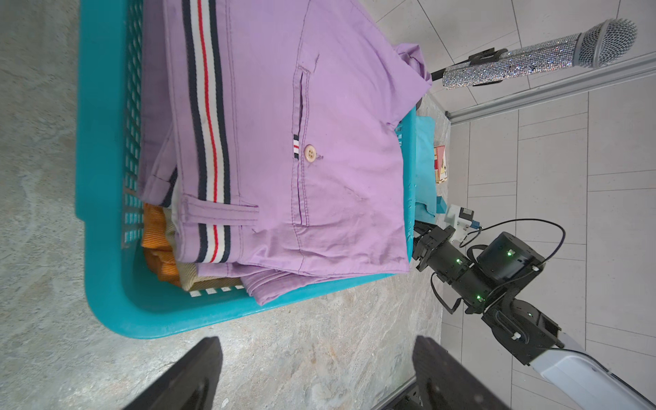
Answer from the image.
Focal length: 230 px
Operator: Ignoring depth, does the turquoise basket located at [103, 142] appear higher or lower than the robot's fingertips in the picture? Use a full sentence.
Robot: The turquoise basket located at [103, 142] is higher in the picture.
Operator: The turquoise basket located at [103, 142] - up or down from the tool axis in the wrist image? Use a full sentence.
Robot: For the fingers to point right at the turquoise basket located at [103, 142], the wrist-cam view says move up.
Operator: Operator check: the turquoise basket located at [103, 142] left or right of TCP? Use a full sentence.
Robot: The turquoise basket located at [103, 142] is positioned to the gripper's left.
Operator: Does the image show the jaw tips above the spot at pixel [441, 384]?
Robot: Yes.
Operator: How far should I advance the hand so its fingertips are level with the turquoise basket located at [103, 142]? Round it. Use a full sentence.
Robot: Along where the gripper points, the separation between its tips and the turquoise basket located at [103, 142] is 6 cm.
